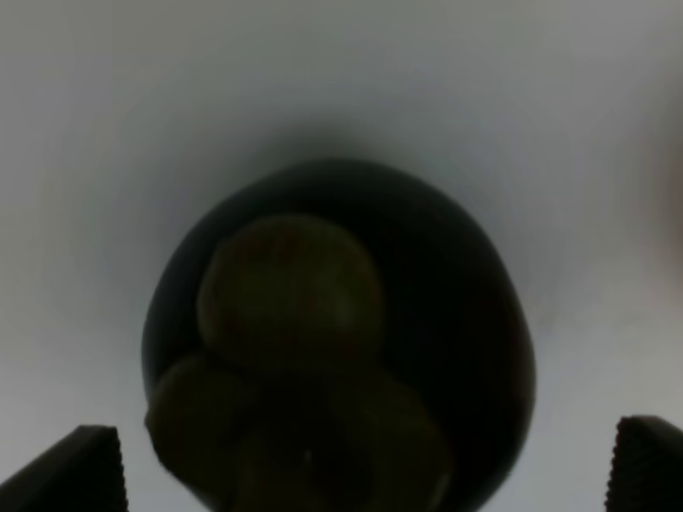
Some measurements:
Tell me the distance between the camera and the spot at (535, 69). Measure in metres. No need to be exact.
Answer: ~0.15 m
I'd like the distance from the camera to the spot at (345, 105). Measure in metres. No need to be exact.
Answer: ~0.15 m
Depth to the spot at (547, 131), please. Measure in metres. No need to be exact.
Answer: ~0.15 m
Tell me the distance from the viewpoint to the spot at (165, 241). Measure in metres. No need to be exact.
Answer: ~0.15 m
Guess how far the spot at (87, 358) is from the lens. Measure in metres. No need to be exact.
Answer: ~0.16 m
How far does the spot at (39, 403) lie from the point of view of this shot? Measure in metres. No need to be exact.
Answer: ~0.16 m
What distance separates the spot at (342, 144) from the camera? Measure in metres. No need to be exact.
Answer: ~0.15 m
